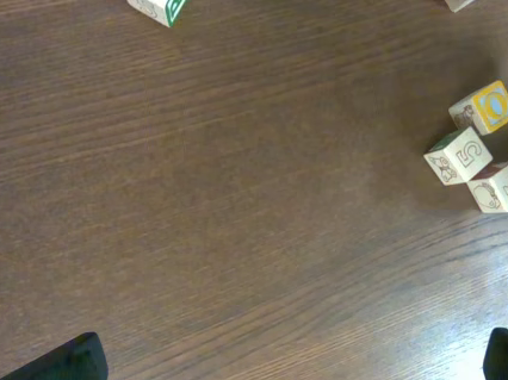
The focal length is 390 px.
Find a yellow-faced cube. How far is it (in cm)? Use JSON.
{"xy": [485, 111], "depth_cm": 28.7}
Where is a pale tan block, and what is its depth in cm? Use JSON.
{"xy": [459, 156], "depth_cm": 28.1}
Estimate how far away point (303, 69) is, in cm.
29.2
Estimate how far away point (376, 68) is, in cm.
30.3
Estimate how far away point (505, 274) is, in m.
0.32
